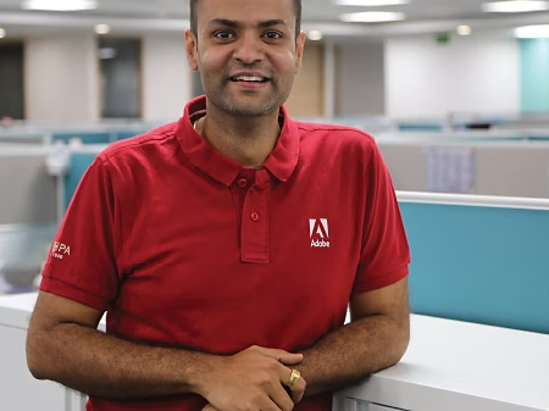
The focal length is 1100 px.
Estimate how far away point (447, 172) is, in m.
4.438
